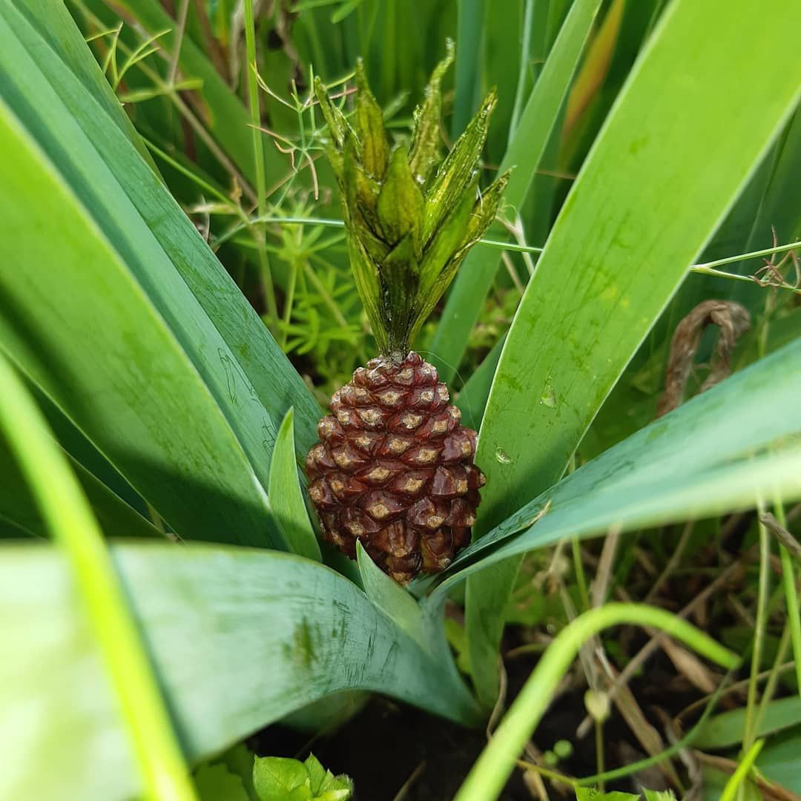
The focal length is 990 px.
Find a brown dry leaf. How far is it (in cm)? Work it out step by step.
Pixel: (690, 343)
Opposite edges: (656, 414), (733, 302)
Span in pixels = sqrt((733 - 656)^2 + (414 - 302)^2) = 136 px
True span: about 4.3 cm
Depth = focal length * true span / span in pixels = 990 * 4.3 / 136 = 31.3 cm
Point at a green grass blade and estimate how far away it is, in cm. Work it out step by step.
Pixel: (291, 494)
Opposite edges: (288, 412), (300, 555)
Span in pixels = sqrt((300 - 288)^2 + (555 - 412)^2) = 144 px
True span: about 3.3 cm
Depth = focal length * true span / span in pixels = 990 * 3.3 / 144 = 22.7 cm
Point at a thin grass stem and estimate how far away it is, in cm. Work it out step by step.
Pixel: (757, 630)
Opposite edges: (747, 748), (762, 506)
Span in pixels = sqrt((762 - 747)^2 + (748 - 506)^2) = 242 px
True span: about 7.5 cm
Depth = focal length * true span / span in pixels = 990 * 7.5 / 242 = 30.7 cm
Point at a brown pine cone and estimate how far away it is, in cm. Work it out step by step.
Pixel: (396, 469)
Opposite edges: (381, 358), (409, 579)
Span in pixels = sqrt((409 - 381)^2 + (579 - 358)^2) = 223 px
True span: about 5.7 cm
Depth = focal length * true span / span in pixels = 990 * 5.7 / 223 = 25.3 cm
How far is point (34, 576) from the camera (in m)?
0.150
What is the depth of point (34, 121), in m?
0.209
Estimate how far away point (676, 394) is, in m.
0.313
